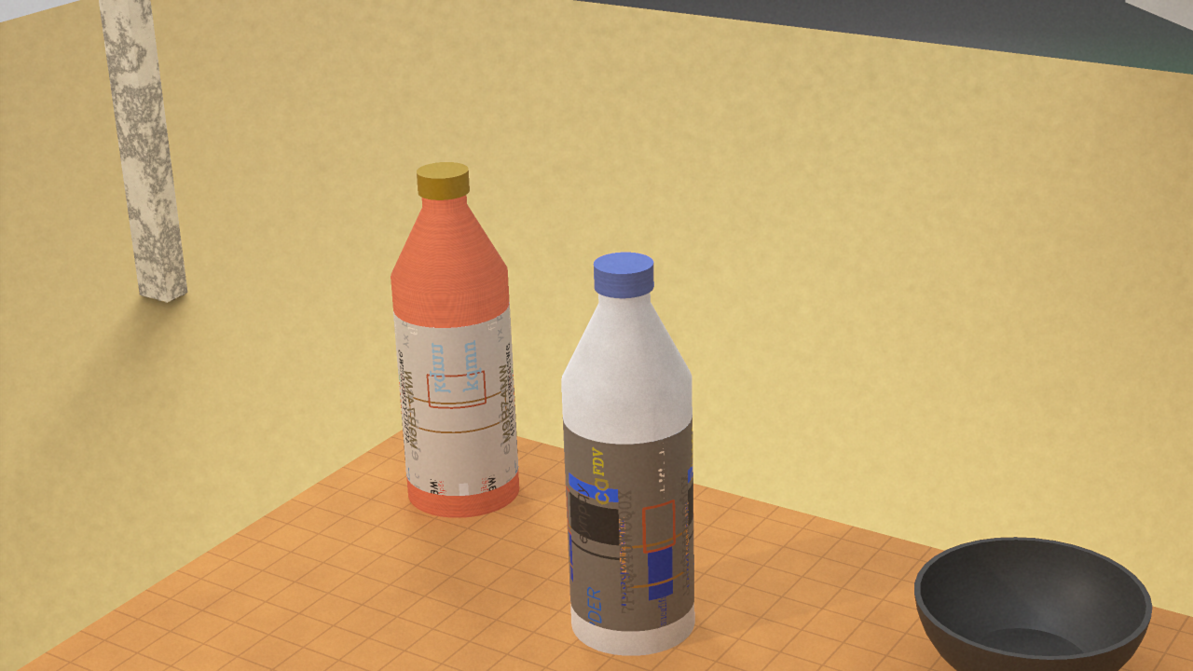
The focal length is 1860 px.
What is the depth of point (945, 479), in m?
2.990
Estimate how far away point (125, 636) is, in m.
1.009
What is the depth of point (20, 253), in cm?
408.6
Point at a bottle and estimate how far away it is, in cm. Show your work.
Pixel: (628, 471)
Edge pixels: (624, 252), (630, 655)
Span in pixels = sqrt((630 - 624)^2 + (655 - 252)^2) = 403 px
Real span ≈ 21.5 cm
Depth = focal length * real span / span in pixels = 1860 * 21.5 / 403 = 99.2 cm
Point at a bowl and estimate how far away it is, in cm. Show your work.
Pixel: (1031, 607)
Edge pixels: (916, 603), (1151, 603)
Span in pixels = 1151 - 916 = 235 px
Real span ≈ 11.6 cm
Depth = focal length * real span / span in pixels = 1860 * 11.6 / 235 = 91.8 cm
